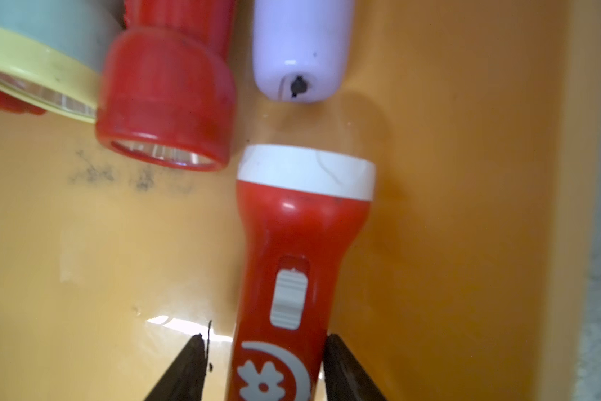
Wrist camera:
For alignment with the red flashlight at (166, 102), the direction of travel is left.
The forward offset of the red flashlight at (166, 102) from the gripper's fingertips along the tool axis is 3 centimetres.
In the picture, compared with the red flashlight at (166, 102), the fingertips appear lower.
